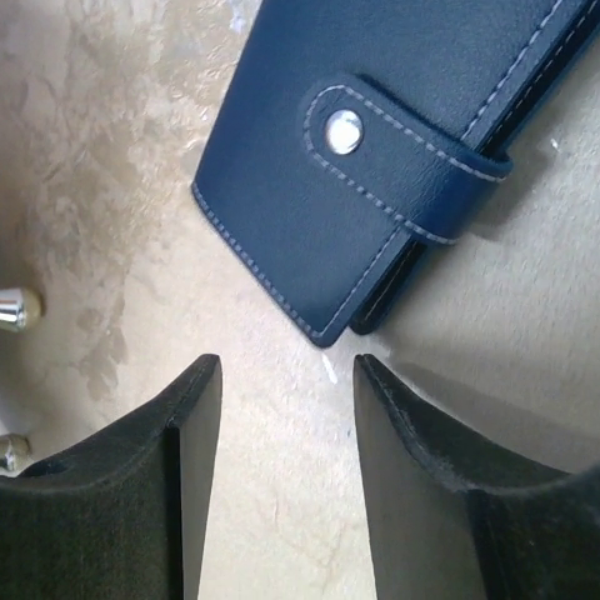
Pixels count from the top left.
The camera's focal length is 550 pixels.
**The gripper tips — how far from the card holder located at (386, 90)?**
It measures 7.4 cm.

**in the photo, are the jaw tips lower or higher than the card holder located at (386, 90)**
In the photo, the jaw tips appear lower than the card holder located at (386, 90).

